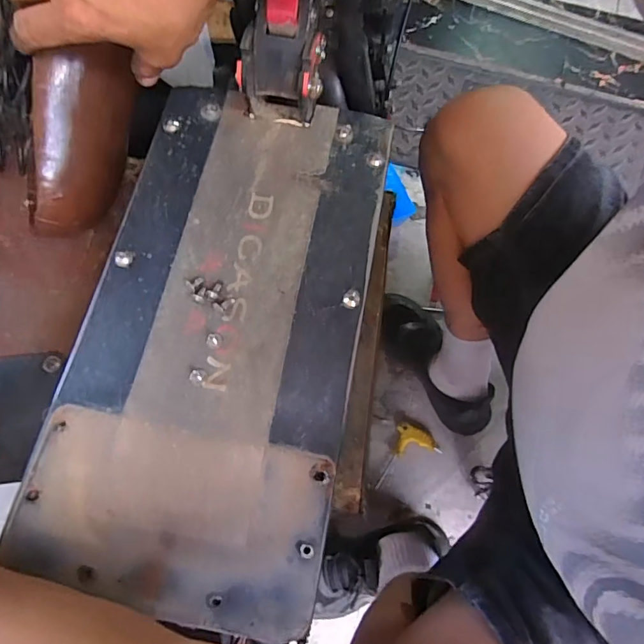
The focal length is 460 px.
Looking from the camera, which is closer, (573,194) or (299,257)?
(299,257)

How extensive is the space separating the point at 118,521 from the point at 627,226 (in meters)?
0.394

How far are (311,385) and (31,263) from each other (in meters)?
0.348

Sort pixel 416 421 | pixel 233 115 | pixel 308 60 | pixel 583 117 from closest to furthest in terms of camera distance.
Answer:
pixel 308 60 < pixel 233 115 < pixel 416 421 < pixel 583 117

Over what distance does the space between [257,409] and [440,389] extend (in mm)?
459

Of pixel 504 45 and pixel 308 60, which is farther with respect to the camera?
pixel 504 45

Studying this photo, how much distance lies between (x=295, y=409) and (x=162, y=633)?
16.2cm

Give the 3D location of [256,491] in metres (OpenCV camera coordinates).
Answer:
(-0.047, 0.122, 0.329)

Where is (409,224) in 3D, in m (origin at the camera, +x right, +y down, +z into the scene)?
(0.184, -0.205, 0.967)

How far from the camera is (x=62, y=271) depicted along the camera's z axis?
0.487m

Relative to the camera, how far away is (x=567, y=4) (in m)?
1.091

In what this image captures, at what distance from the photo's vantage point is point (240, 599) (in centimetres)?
30.8

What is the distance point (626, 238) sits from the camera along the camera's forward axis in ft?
0.990

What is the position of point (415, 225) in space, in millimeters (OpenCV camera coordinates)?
(197, -204, 968)

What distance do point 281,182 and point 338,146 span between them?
0.216ft

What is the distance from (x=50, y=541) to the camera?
12.40 inches

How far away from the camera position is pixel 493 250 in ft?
1.578

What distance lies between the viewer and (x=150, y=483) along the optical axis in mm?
331

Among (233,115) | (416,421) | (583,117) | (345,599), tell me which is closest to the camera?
(233,115)

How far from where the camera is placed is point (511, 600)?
1.159 ft

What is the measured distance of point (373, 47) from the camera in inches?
22.11

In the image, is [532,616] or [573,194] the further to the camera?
[573,194]

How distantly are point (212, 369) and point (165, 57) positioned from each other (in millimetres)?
236
